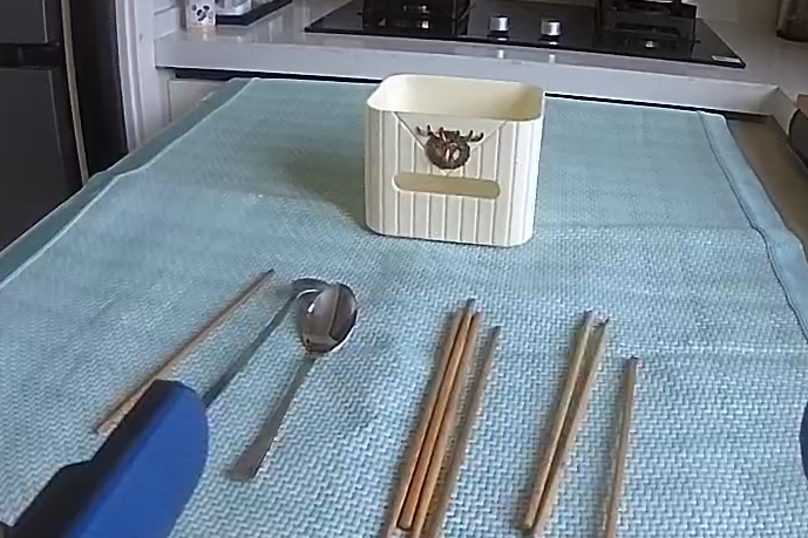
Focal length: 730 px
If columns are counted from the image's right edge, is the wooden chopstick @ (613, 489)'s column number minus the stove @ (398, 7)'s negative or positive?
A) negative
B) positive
A
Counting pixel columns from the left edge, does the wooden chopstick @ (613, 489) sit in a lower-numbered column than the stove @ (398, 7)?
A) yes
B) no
B
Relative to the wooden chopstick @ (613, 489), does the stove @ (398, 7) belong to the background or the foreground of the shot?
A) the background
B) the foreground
A
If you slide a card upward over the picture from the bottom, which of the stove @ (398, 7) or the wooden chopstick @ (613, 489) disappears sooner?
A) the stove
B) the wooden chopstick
B
